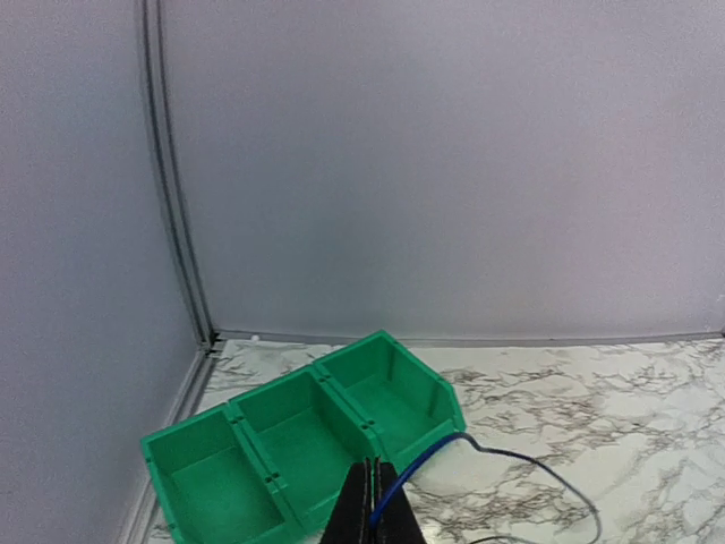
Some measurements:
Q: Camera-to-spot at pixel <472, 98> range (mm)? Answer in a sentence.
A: From the lens, the spot at pixel <472, 98> is about 455 millimeters away.
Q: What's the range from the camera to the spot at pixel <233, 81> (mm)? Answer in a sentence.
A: Looking through the camera, the spot at pixel <233, 81> is about 449 millimeters away.
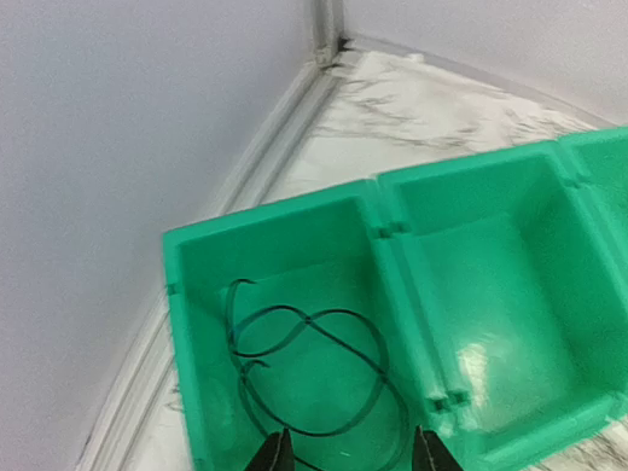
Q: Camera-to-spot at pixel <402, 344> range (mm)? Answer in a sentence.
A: From the lens, the spot at pixel <402, 344> is about 185 millimeters away.
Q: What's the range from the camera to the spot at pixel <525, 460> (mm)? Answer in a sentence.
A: Looking through the camera, the spot at pixel <525, 460> is about 179 millimeters away.
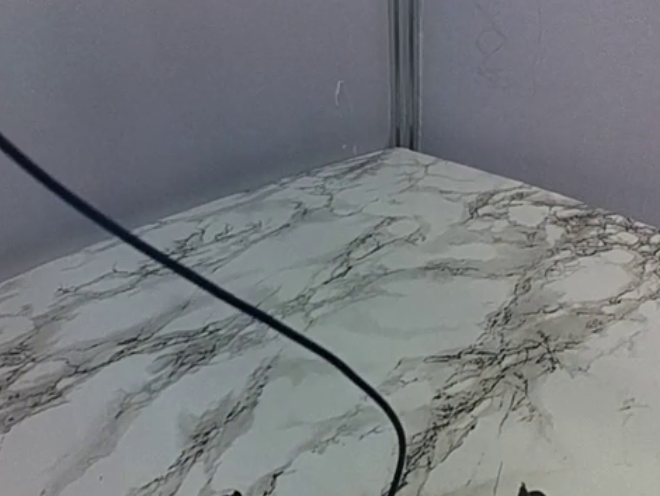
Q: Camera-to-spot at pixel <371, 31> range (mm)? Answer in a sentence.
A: From the lens, the spot at pixel <371, 31> is about 600 millimeters away.
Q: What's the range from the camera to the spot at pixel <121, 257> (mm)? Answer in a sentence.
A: Looking through the camera, the spot at pixel <121, 257> is about 406 millimeters away.
